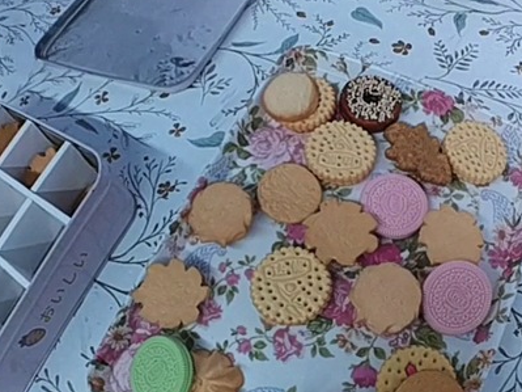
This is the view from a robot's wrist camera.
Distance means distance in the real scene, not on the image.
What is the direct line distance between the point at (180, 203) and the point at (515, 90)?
27.5 centimeters.
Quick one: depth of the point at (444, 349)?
23.8 centimeters.
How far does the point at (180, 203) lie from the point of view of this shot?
30.4 centimeters.
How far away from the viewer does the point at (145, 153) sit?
32.7 centimeters.
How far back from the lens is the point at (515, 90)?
31.5 centimeters.
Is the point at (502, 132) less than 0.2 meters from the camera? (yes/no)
No.
